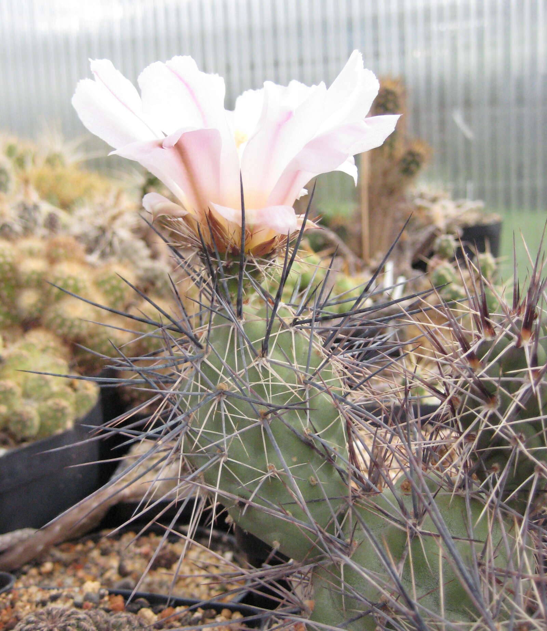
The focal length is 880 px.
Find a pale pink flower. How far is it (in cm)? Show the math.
Pixel: (233, 141)
Edges: (82, 121), (379, 144)
Size in the image = √((379 − 82)² + (144 − 121)²) = 298 px
Real size ≈ 4.7 cm
Distance = focal length × real size / size in the image = 880 × 4.7 / 298 = 13.9 cm
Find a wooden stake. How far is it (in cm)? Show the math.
Pixel: (364, 206)
Edges: (364, 153), (367, 264)
Size in the image = √((367 − 364)² + (264 − 153)²) = 111 px
Real size ≈ 5.2 cm
Distance = focal length × real size / size in the image = 880 × 5.2 / 111 = 41.2 cm
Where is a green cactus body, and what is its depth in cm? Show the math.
Pixel: (255, 442)
Edges: (247, 310), (298, 558)
Size in the image = √((298 − 247)² + (558 − 310)²) = 253 px
Real size ≈ 4.1 cm
Distance = focal length × real size / size in the image = 880 × 4.1 / 253 = 14.3 cm
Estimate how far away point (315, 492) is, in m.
0.142
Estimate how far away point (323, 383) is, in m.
0.143
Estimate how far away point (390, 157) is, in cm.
42.9
